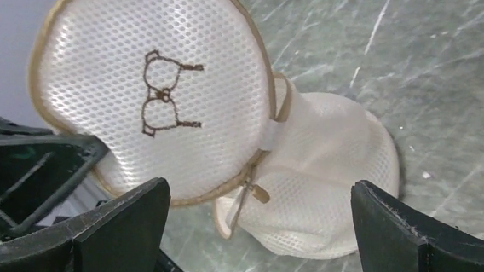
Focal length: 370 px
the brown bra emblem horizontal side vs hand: left
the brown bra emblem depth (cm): 24.4
